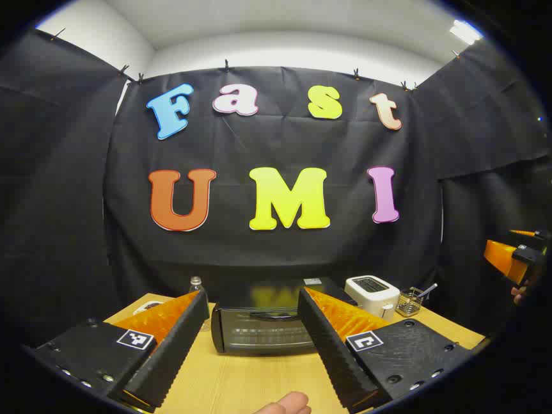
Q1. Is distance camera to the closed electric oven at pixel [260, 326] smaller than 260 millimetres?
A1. nope

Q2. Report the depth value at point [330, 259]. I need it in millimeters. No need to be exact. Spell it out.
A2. seven hundred ninety millimetres

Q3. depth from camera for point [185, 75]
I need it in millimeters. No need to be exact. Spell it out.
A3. eight hundred forty-two millimetres

